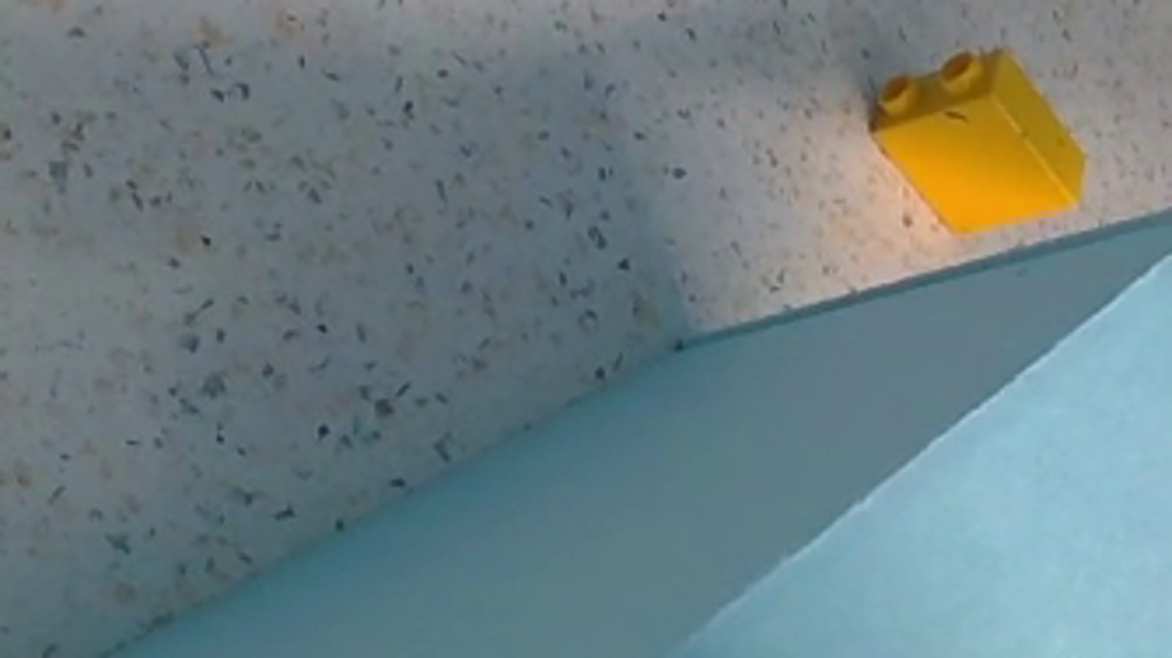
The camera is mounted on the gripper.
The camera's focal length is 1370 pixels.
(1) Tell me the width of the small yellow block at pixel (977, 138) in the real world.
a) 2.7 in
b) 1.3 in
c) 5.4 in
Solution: b)
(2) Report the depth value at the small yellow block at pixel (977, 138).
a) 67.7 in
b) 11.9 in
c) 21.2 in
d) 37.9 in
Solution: b)
